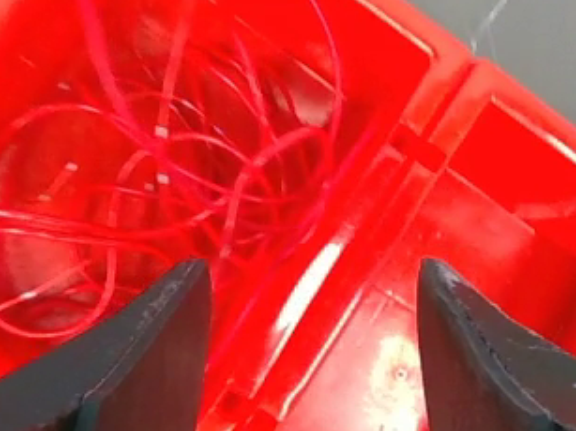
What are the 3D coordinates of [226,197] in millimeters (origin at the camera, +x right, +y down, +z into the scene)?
(-22, -6, 258)

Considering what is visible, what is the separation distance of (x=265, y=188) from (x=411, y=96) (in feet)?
0.236

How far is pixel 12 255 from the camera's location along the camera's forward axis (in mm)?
262

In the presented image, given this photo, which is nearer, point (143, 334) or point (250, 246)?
point (143, 334)

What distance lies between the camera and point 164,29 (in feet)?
0.880

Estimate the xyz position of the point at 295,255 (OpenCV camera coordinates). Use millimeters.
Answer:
(2, 11, 209)

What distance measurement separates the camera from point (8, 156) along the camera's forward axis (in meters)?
0.257

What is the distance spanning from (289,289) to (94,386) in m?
0.122

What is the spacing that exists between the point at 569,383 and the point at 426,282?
0.163 ft

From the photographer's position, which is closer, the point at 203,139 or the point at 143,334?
the point at 143,334

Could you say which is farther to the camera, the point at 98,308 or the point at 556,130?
the point at 98,308

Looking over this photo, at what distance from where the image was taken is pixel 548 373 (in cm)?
8.7

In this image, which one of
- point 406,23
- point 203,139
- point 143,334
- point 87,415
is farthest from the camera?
point 203,139

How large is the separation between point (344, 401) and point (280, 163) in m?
0.095

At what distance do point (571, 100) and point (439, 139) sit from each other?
124mm

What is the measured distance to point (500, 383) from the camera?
8.5 centimetres

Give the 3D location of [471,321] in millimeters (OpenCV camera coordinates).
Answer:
(27, 15, 107)

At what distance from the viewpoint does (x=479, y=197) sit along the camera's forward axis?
289 mm

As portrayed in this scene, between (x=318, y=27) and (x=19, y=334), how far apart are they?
14.3 cm

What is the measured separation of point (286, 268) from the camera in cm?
20.9

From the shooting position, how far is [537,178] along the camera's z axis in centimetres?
24.0

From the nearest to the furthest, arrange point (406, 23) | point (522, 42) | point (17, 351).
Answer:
point (406, 23)
point (17, 351)
point (522, 42)

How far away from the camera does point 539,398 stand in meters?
0.079
